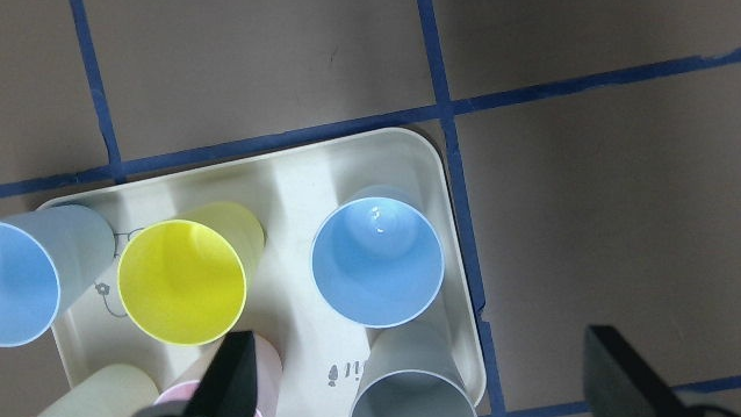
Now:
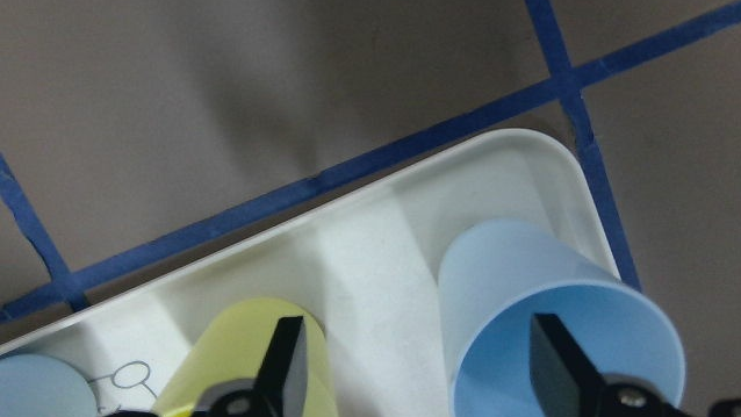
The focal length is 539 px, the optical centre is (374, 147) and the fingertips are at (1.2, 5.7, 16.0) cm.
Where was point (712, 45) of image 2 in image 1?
[541, 105]
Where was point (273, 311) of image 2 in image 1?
[235, 214]
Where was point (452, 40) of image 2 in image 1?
[379, 68]
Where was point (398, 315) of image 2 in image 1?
[314, 236]
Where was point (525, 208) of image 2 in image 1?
[407, 183]
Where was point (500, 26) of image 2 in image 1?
[409, 66]
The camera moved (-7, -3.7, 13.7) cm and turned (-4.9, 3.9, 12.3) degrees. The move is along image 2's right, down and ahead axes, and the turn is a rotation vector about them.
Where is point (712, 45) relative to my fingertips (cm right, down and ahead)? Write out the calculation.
In image 1: (541, 105)
Lens distortion: small
With the camera's turn undone = (541, 105) rotated by (4.9, -3.9, -12.3) degrees = (486, 29)
Shift in x = 486 − 712 = -226 px
Pixels from centre = 486 − 374 = 112 px
Depth = (focal length × move right − pixels from centre × move ahead) ÷ shift = (539 × (-7) − 112 × 13.7) ÷ (-226) = (-3773 − 1534.4) ÷ (-226) = -5307.4 ÷ (-226) = 23.5 cm
Right of the camera = (x − centre x) × depth ÷ focal length = (712 − 374) × 23.5 ÷ 539 = 14.7 cm
Down from the camera = (y − centre y) × depth ÷ focal length = (45 − 147) × 23.5 ÷ 539 = -4.4 cm
From the fingertips = (right, down, depth) − fingertips = (14.7, -4.4, 23.5) − (1.2, 5.7, 16.0) = (13.5, -10.1, 7.5) cm
Would the fingertips close on that exact spot? no
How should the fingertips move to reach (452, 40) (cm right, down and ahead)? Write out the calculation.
In image 1: (379, 68)
Lens distortion: small
With the camera's turn undone = (379, 68) rotated by (4.9, -3.9, -12.3) degrees = (320, 25)
Shift in x = 320 − 452 = -132 px
Pixels from centre = 320 − 374 = -54 px
Depth = (focal length × move right − pixels from centre × move ahead) ÷ shift = (539 × (-7) − (-54) × 13.7) ÷ (-132) = (-3773 − (-739.8)) ÷ (-132) = -3033.2 ÷ (-132) = 23.0 cm
Right of the camera = (x − centre x) × depth ÷ focal length = (452 − 374) × 23.0 ÷ 539 = 3.3 cm
Down from the camera = (y − centre y) × depth ÷ focal length = (40 − 147) × 23.0 ÷ 539 = -4.6 cm
From the fingertips = (right, down, depth) − fingertips = (3.3, -4.6, 23.0) − (1.2, 5.7, 16.0) = (2.1, -10.3, 7.0) cm
Would the fingertips close on that exact spot? no
